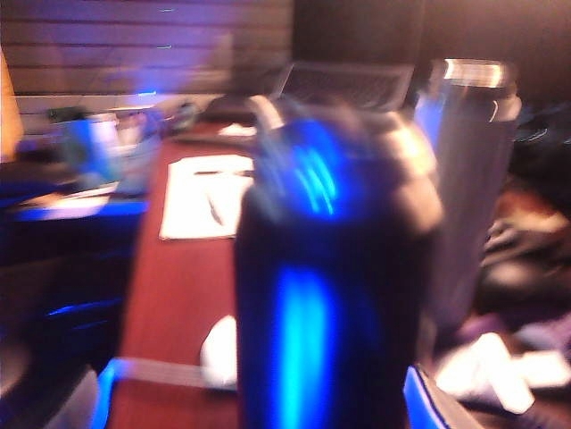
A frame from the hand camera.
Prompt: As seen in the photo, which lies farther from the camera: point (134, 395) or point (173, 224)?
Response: point (173, 224)

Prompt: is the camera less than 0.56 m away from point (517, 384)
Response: yes

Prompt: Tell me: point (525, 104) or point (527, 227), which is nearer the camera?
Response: point (527, 227)

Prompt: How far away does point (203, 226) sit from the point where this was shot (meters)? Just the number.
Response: 0.488

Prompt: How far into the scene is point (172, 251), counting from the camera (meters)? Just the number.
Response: 0.441

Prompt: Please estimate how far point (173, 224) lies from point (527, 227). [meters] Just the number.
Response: 0.401

